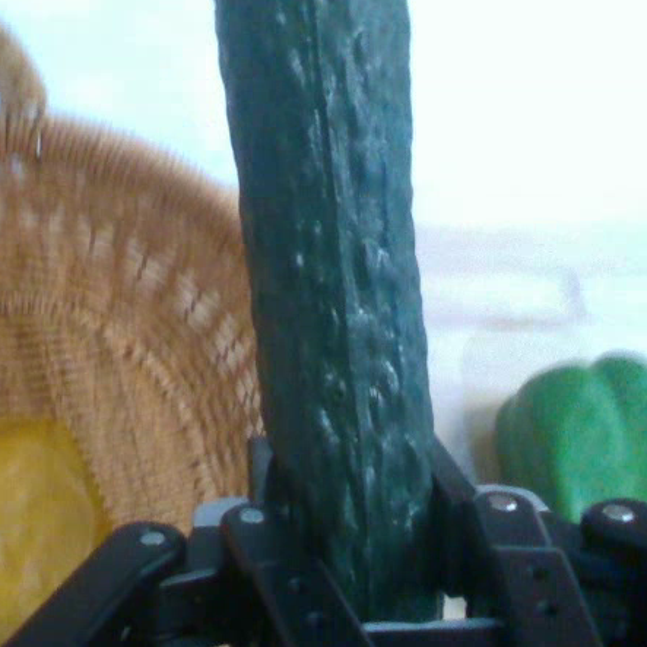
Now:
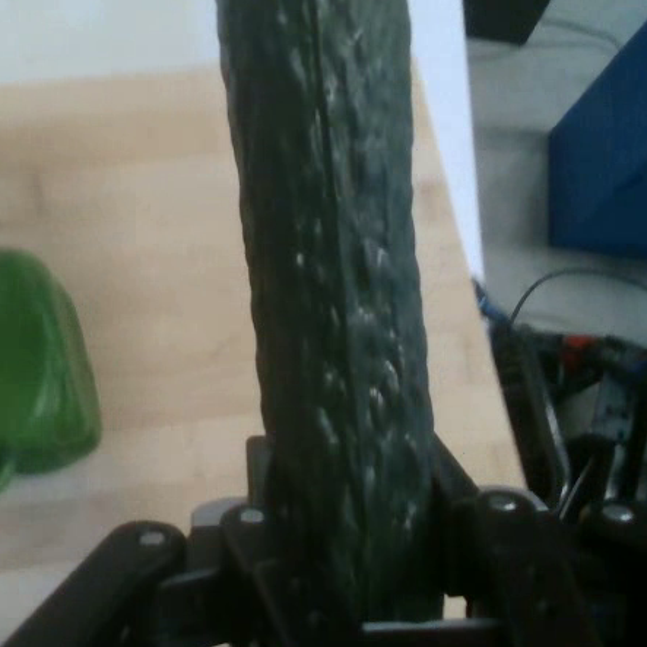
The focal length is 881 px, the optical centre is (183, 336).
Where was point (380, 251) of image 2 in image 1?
moved
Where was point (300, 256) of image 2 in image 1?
moved
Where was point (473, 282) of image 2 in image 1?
out of view
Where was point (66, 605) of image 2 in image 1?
on the gripper
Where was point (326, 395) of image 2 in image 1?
moved
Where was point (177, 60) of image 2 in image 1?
out of view
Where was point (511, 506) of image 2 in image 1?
on the gripper
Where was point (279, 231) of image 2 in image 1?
moved
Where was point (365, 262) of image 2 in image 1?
moved
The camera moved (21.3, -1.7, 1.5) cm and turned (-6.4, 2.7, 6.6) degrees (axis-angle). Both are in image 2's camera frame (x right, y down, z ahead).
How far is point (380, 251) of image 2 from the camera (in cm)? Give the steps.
Match in image 1: it moved, so can't triangulate
Depth: about 14.0 cm
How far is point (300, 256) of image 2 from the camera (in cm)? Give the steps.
Match in image 1: it moved, so can't triangulate
Depth: about 14.0 cm
